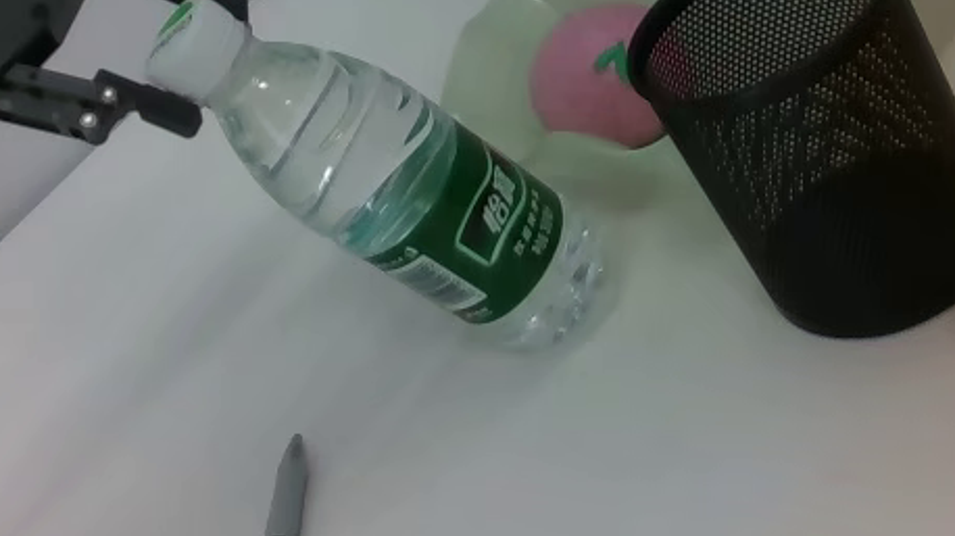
Prompt: Approaching the bottle near x=424, y=205 to sweep it over to the pink peach: come at it from the left or right, in camera terms?
Response: left

Prompt: To swap the places of the bottle near x=424, y=205 and the pink peach, which way in the image must the bottle near x=424, y=205 move, left or right?
Response: right

